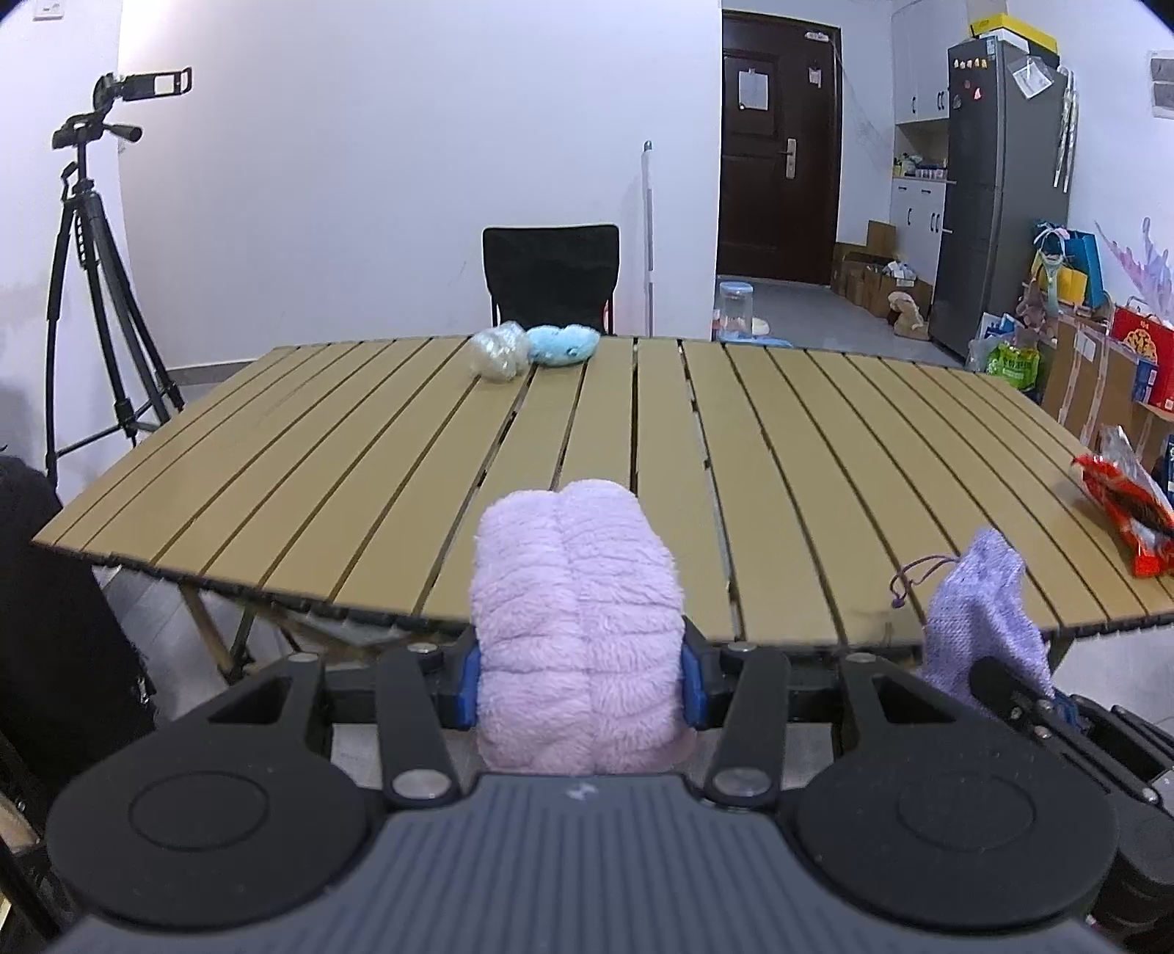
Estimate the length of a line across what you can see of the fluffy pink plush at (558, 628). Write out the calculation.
Physical span ≈ 4.7 cm
Endpoints: (475, 633), (684, 623)
Apparent span = √((684 − 475)² + (633 − 623)²) = 209 px
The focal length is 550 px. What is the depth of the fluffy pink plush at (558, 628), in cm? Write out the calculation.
Distance = focal length × physical span / apparent span = 550 × 4.7 / 209 = 12.4 cm
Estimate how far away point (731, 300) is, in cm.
187.8
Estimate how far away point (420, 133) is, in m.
1.58
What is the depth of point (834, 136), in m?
3.15
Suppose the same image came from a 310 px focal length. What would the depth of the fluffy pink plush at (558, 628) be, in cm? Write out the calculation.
Distance = focal length × physical span / apparent span = 310 × 4.7 / 209 = 7.0 cm
